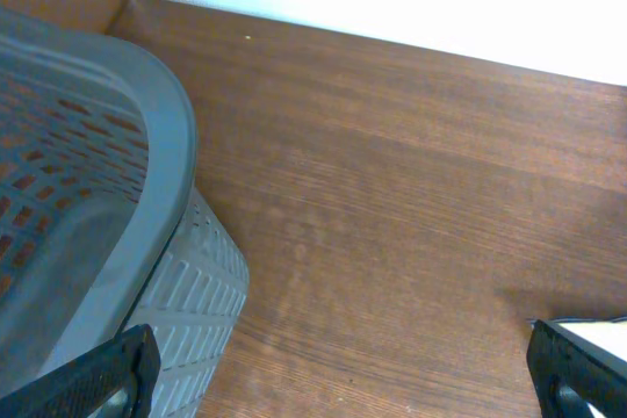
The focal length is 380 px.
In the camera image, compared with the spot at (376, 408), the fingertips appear higher.
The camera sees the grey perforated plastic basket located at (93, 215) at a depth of 41.6 centimeters.
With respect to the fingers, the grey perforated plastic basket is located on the left.
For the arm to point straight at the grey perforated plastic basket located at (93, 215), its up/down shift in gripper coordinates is 11.6 centimeters down.
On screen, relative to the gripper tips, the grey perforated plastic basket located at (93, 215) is higher.
